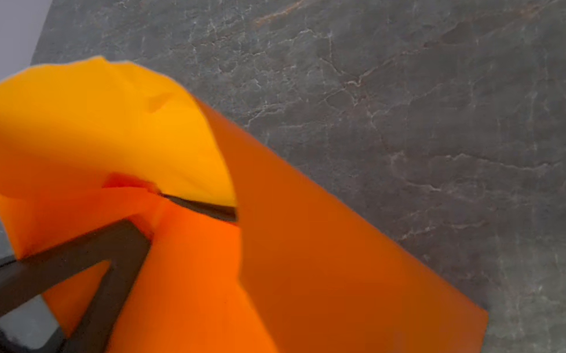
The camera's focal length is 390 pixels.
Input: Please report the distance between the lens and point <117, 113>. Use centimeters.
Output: 12.6 centimeters
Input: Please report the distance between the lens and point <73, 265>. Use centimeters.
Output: 16.5 centimeters
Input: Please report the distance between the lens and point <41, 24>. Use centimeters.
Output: 64.3 centimeters
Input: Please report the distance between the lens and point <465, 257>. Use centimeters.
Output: 22.1 centimeters
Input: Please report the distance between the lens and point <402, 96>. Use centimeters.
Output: 27.2 centimeters
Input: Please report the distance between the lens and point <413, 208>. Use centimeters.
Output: 24.7 centimeters
